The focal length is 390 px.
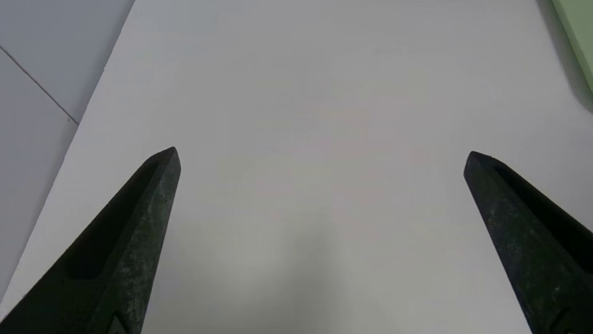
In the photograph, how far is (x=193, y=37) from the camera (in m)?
0.39

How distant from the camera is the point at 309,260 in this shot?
0.811ft

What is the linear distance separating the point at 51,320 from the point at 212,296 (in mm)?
188

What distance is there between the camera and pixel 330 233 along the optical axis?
0.838 ft

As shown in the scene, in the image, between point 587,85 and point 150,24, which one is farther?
point 150,24

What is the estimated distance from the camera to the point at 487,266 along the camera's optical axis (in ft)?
0.76

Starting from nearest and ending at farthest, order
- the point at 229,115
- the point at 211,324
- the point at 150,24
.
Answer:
the point at 211,324 < the point at 229,115 < the point at 150,24

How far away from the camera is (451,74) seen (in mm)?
314

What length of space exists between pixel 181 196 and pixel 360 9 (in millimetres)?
245

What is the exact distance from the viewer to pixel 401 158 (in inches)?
10.97

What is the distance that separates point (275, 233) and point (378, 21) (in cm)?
22.6

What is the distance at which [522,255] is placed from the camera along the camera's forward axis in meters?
0.09

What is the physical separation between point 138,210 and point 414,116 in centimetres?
24.8

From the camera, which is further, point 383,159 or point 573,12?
point 573,12

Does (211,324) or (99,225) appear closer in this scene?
(99,225)

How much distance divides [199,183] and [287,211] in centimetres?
7.3

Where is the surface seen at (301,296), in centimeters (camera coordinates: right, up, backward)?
(0.3, -8.0, -23.6)

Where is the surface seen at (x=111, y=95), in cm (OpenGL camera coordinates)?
(-17.2, 6.6, -35.6)

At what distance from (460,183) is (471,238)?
4.0 cm

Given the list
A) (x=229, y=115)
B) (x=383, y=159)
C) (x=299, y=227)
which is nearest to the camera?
(x=299, y=227)

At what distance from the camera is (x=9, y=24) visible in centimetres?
27.6

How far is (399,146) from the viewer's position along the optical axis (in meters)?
0.28

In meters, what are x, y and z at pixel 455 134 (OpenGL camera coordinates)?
(0.117, 0.024, -0.283)
